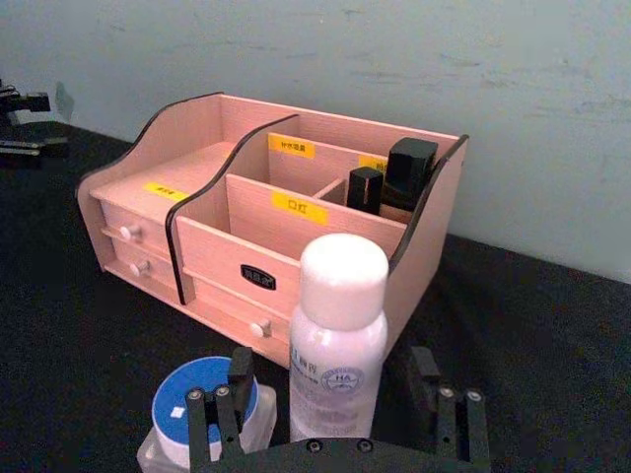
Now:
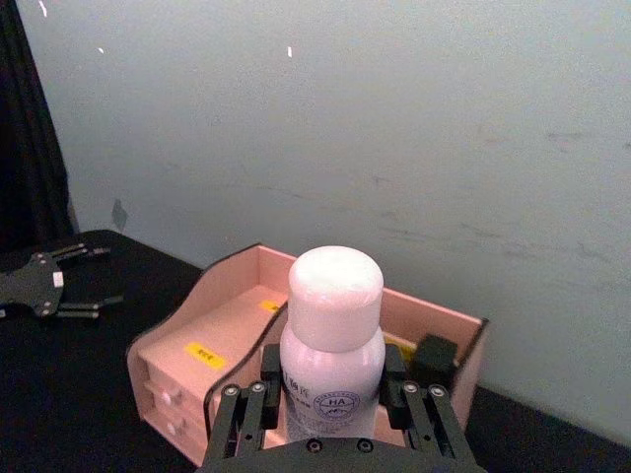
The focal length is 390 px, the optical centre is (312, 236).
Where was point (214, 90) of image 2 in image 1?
out of view
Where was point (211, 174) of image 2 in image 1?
[162, 34]
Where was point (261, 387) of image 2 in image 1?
on the gripper
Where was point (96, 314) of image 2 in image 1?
[36, 152]
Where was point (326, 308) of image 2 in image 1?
moved
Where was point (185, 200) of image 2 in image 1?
[136, 71]
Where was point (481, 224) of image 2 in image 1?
[461, 52]
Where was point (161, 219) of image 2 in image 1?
[111, 98]
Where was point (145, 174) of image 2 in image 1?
[87, 45]
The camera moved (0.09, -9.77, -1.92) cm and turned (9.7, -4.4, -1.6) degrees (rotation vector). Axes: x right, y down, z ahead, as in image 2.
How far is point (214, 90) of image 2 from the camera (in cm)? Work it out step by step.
In image 1: out of view, so can't triangulate
Depth by eye ≈ 56.8 cm
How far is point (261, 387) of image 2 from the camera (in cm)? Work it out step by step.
In image 1: it moves with the camera, so can't triangulate
Depth by eye ≈ 13.8 cm
